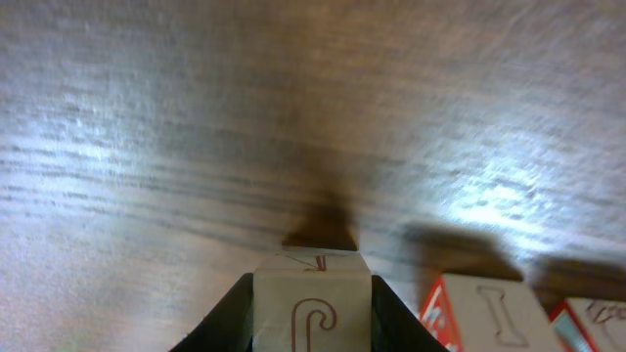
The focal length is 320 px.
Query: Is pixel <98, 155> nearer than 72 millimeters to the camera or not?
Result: Nope.
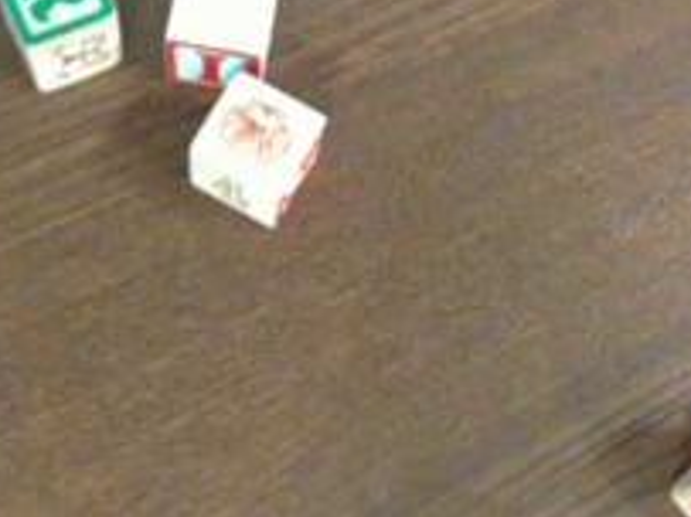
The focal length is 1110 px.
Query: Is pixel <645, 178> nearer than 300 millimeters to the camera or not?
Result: Nope.
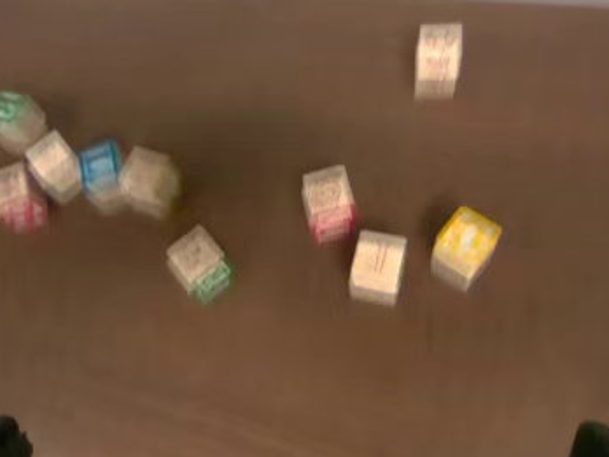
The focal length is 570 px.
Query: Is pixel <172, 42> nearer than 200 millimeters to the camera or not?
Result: Nope.
